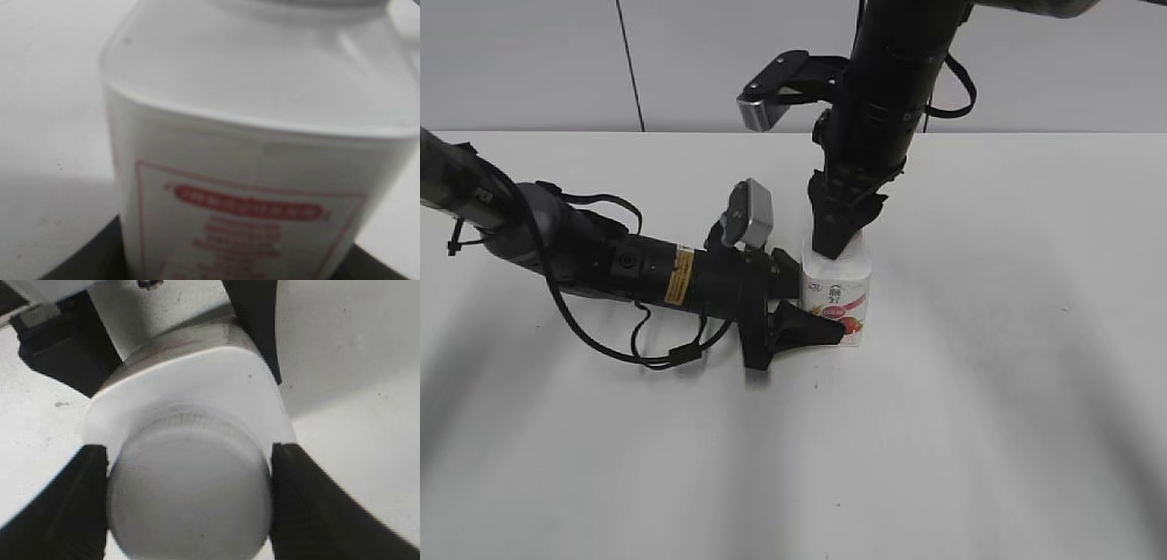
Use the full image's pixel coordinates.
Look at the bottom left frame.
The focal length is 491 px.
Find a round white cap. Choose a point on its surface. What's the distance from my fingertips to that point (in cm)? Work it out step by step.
Where the fingertips would meet: at (191, 482), depth ≈ 12.1 cm
Round white cap: at (188, 503), depth ≈ 10.4 cm
Ahead = object depth − fingertip depth = 10.4 − 12.1 = -1.7 cm
Right of the fingertips ≈ 0.0 cm
Down from the fingertips ≈ 0.1 cm
Total distance = √(ahead² + right² + down²) = √((-1.7)² + 0.0² + 0.1²) = 1.7 cm
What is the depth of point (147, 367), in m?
0.137
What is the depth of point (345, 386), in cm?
22.8
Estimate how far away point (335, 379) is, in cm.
22.8
